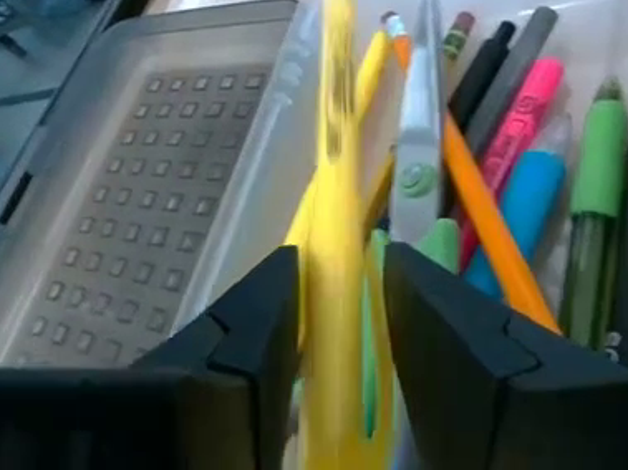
**Question:** Need to align with the yellow pencil near (x=333, y=224): what's my horizontal and vertical correction?
**Answer:** Left: 0.1 in, then up: 0.3 in

**Question:** The yellow pencil near (x=333, y=224): how far in front of the fingers, along the direction the hand points?
**Answer:** Approximately 0.2 in

